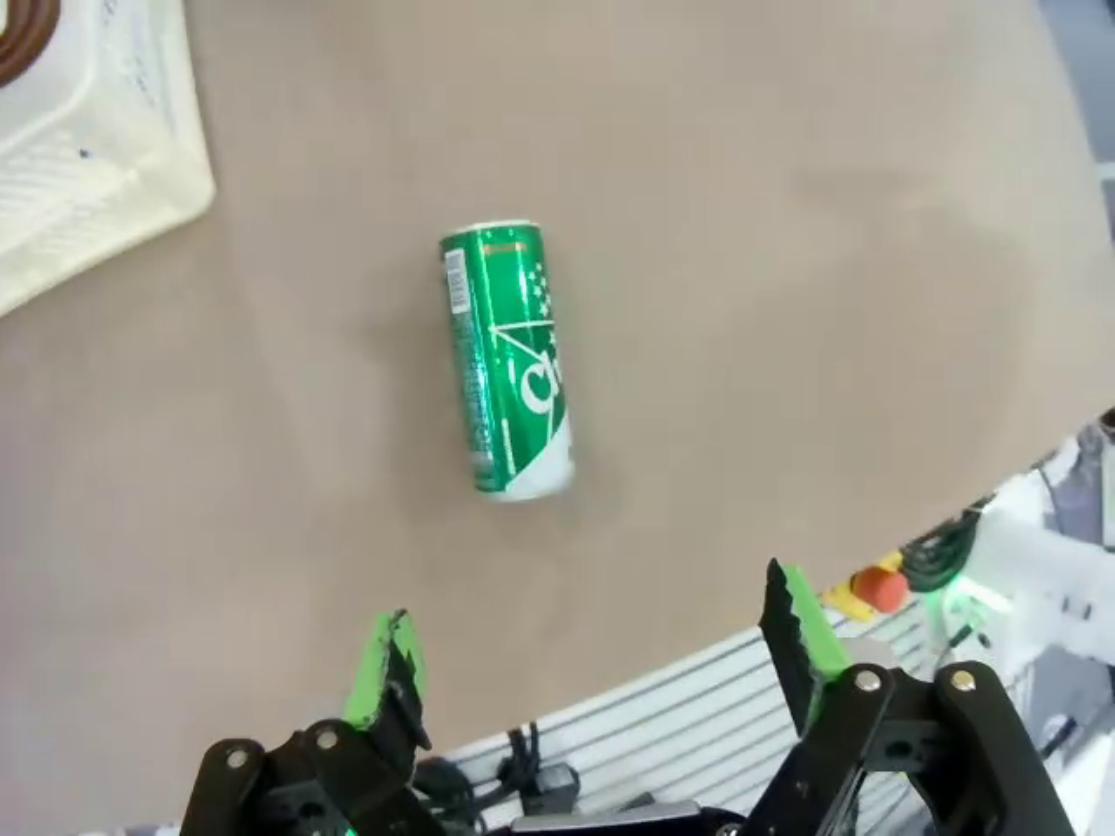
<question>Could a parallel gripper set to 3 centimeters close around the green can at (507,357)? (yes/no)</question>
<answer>no</answer>
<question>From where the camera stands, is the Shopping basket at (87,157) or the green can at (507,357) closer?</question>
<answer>Shopping basket</answer>
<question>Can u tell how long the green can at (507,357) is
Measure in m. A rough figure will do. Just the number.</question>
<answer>0.13</answer>
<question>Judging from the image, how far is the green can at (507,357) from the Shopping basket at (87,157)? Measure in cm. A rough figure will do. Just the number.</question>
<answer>21</answer>
